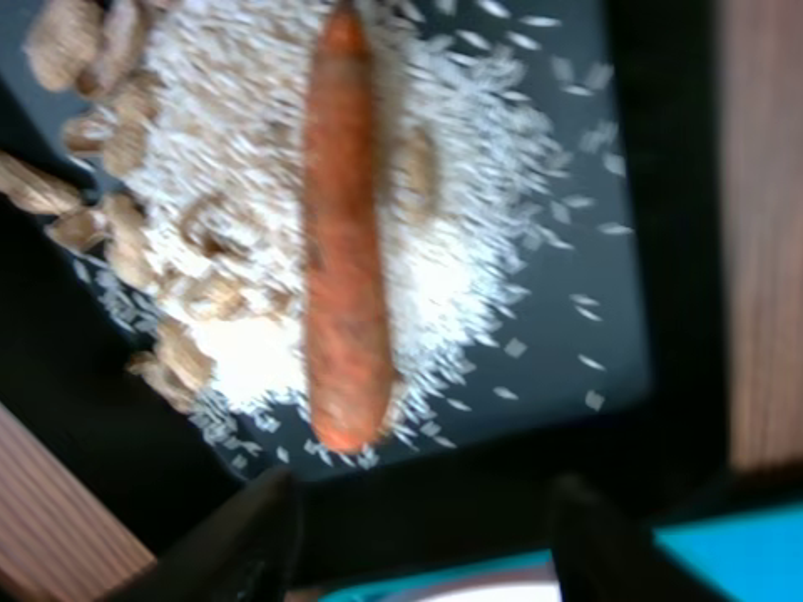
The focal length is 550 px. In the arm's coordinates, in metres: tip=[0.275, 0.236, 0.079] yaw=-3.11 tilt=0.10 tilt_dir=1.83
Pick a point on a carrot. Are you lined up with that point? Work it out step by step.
Carrot: pixel (348, 340)
Where the gripper would land: (418, 273)
Error right in the image ≈ -0.018 m
Error up in the image ≈ -0.006 m
Image right, in the arm's axes = (cos(yaw), sin(yaw)) = (cos(-3.11), sin(-3.11)) = (-1.000, -0.032)
Image up, in the arm's axes = (-sin(yaw), cos(yaw)) = (0.032, -1.000)
Move = error right × image right + error up × image up = -0.018 × (-1.000, -0.032) + (-0.006) × (0.032, -1.000) = (0.018, 0.007) m
Goal = tip + move = (0.275, 0.236) + (0.018, 0.007) = (0.293, 0.243) m
Distance to move = √(0.018² + 0.007²) = 0.019 m
Lined up (within 0.02 m)? 0.019 < 0.02, so yes
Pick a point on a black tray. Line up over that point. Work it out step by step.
Black tray: pixel (445, 507)
Where the gripper would land: (418, 273)
Error right in the image ≈ 0.010 m
Error up in the image ≈ -0.086 m
Image right, in the arm's axes = (cos(yaw), sin(yaw)) = (cos(-3.11), sin(-3.11)) = (-1.000, -0.032)
Image up, in the arm's axes = (-sin(yaw), cos(yaw)) = (0.032, -1.000)
Move = error right × image right + error up × image up = 0.010 × (-1.000, -0.032) + (-0.086) × (0.032, -1.000) = (-0.013, 0.086) m
Goal = tip + move = (0.275, 0.236) + (-0.013, 0.086) = (0.262, 0.322) m
Distance to move = √((-0.013)² + 0.086²) = 0.087 m
Lined up before the move (within 0.02 m)? 0.087 ≥ 0.02, so no
